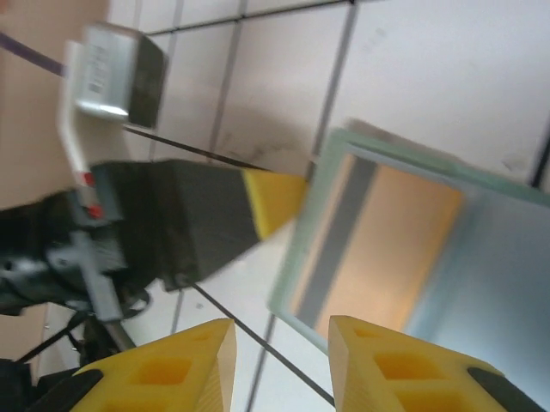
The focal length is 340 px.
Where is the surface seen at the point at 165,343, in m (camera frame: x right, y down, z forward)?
(-0.024, 0.029, 0.074)

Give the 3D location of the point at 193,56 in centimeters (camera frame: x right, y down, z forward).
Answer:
(-6.8, -12.9, 28.5)

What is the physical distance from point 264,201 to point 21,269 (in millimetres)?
123

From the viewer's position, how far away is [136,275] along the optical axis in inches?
6.13

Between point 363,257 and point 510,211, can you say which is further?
point 363,257

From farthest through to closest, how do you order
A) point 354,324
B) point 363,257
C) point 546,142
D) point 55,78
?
point 55,78
point 363,257
point 546,142
point 354,324

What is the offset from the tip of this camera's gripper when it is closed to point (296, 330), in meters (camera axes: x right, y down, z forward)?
(0.010, 0.033, 0.096)

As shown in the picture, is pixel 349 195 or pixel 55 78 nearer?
pixel 349 195

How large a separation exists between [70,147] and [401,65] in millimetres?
156

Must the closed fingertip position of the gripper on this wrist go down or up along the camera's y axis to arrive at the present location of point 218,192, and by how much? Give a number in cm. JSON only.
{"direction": "up", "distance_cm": 4.2}

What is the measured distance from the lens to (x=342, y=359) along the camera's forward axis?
0.250 feet

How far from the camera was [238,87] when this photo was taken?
23.9 centimetres

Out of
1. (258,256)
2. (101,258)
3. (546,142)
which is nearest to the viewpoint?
(546,142)

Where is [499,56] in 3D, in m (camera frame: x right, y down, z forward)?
(0.085, -0.058, 0.127)

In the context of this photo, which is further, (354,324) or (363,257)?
(363,257)

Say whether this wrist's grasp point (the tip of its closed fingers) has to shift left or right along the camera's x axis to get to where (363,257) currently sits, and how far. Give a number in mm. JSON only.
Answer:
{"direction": "right", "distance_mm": 40}

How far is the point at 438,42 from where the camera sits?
0.144 metres

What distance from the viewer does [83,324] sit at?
0.408 meters

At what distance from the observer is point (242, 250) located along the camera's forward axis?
160 mm

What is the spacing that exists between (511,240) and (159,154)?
28.4 centimetres

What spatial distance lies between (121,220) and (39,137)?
1.529 ft

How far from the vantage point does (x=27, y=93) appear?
47.2 centimetres

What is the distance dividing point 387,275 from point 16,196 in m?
0.556

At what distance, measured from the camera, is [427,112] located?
145 mm

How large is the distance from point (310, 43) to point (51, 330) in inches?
23.46

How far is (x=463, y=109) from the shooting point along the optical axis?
135 millimetres

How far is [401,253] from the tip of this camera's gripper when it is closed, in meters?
0.075
